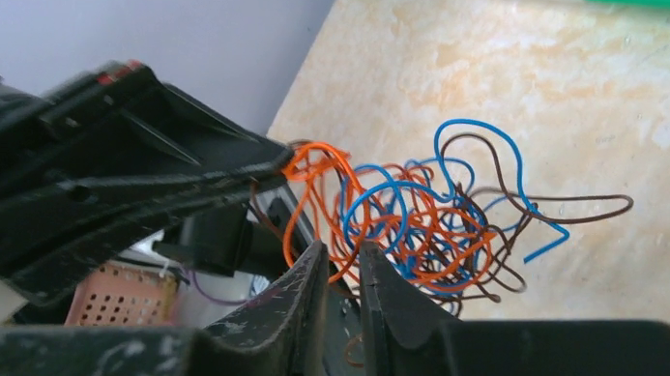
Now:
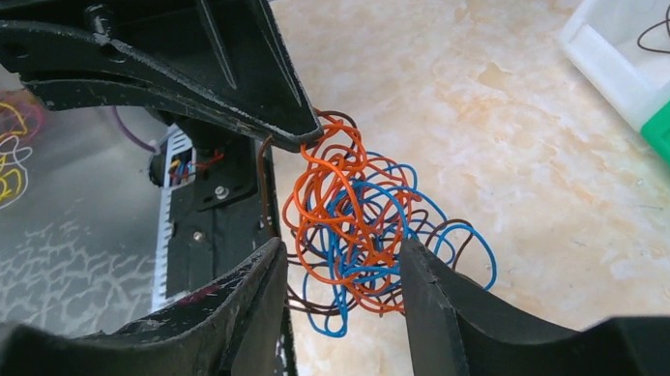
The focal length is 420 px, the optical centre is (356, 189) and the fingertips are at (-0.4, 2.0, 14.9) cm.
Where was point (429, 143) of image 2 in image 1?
[429, 147]
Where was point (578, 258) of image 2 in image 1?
[616, 153]
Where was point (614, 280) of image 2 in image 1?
[665, 149]
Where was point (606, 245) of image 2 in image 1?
[635, 121]
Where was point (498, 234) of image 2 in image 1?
[529, 185]
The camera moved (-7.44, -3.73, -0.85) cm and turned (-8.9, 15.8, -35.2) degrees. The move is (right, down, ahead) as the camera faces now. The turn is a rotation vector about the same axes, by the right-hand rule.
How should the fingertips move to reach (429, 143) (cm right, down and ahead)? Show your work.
In image 1: (429, 147)
Lens distortion: small
With the camera's turn undone = (429, 147) rotated by (8.9, -15.8, 35.2) degrees = (350, 100)
Disparity in x = 350 - 429 = -79 px
Pixels from centre = 350 - 356 = -6 px
Depth = (focal length * move right - pixels from centre * move ahead) / disparity = (420 * (-7.44) - (-6) * (-0.85)) / (-79) = (-3124.8 - 5.1) / (-79) = -3129.9 / (-79) = 39.6 cm
Right of the camera = (x - centre x) * depth / focal length = (429 - 356) * 39.6 / 420 = 6.9 cm
Down from the camera = (y - centre y) * depth / focal length = (143 - 189) * 39.6 / 420 = -4.3 cm
From the fingertips = (right, down, depth) - fingertips = (6.9, -4.3, 39.6) - (-0.4, 2.0, 14.9) = (7.3, -6.3, 24.7) cm
Is that point where the fingertips would close? no
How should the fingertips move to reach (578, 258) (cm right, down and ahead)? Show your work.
In image 1: (616, 153)
Lens distortion: small
With the camera's turn undone = (616, 153) rotated by (8.9, -15.8, 35.2) degrees = (477, 205)
Disparity in x = 477 - 578 = -101 px
Pixels from centre = 477 - 356 = 121 px
Depth = (focal length * move right - pixels from centre * move ahead) / disparity = (420 * (-7.44) - 121 * (-0.85)) / (-101) = (-3124.8 - (-102.85)) / (-101) = -3021.95 / (-101) = 29.9 cm
Right of the camera ≈ 16.0 cm
Down from the camera ≈ 5.0 cm
From the fingertips = (right, down, depth) - fingertips = (16.0, 5.0, 29.9) - (-0.4, 2.0, 14.9) = (16.4, 3.0, 15.0) cm
Is that point where the fingertips would close? no
